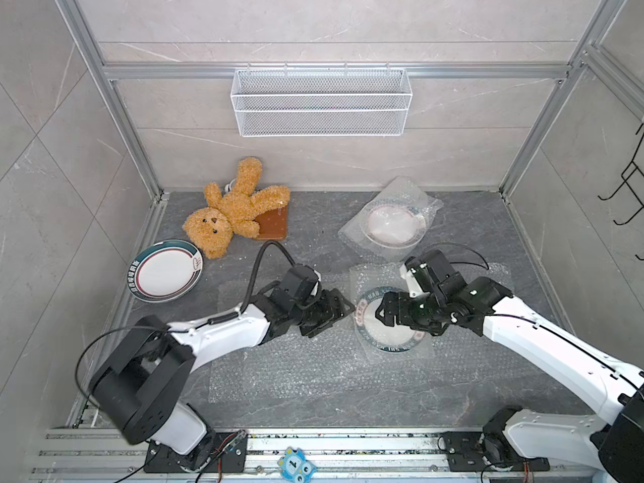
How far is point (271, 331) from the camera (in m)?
0.640
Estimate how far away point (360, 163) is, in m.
1.184
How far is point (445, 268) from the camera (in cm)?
63.5
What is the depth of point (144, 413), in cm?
42.9
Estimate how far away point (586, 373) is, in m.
0.447
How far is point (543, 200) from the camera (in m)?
1.105
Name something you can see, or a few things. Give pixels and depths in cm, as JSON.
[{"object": "brown wooden block", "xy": [273, 222], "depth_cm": 110.7}, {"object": "brown teddy bear", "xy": [211, 231], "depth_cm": 101.9}, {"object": "white wire mesh basket", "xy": [360, 108], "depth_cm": 89.6}]
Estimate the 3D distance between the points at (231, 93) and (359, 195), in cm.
54.1
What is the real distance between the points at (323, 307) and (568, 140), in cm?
79.4
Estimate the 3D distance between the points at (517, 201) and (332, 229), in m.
0.660
